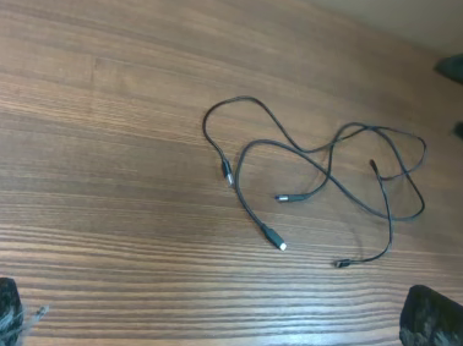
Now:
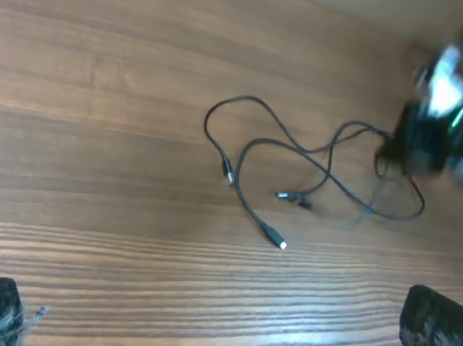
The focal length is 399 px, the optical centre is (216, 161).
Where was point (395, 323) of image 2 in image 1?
[395, 324]
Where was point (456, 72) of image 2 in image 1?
moved
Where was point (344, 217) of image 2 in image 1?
[344, 217]
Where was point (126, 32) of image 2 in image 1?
[126, 33]
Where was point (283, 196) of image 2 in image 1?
[283, 197]
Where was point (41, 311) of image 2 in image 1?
[40, 311]
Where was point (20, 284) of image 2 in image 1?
[19, 285]
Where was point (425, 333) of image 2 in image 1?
on the gripper
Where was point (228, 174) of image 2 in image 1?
[228, 175]
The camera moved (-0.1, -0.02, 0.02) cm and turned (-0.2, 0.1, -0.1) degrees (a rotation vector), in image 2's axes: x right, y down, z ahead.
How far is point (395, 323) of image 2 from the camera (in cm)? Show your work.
Match in image 1: (395, 324)
Lens distortion: small
Corrected for the turn = (395, 324) rotated by (0.2, -0.1, 0.1) degrees = (394, 323)
Shift in x = 394 - 395 = -1 px, too small to triangulate
Depth by eye ≈ 50.2 cm
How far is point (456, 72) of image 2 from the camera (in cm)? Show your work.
Match in image 1: it moved, so can't triangulate
Depth by eye ≈ 42.6 cm
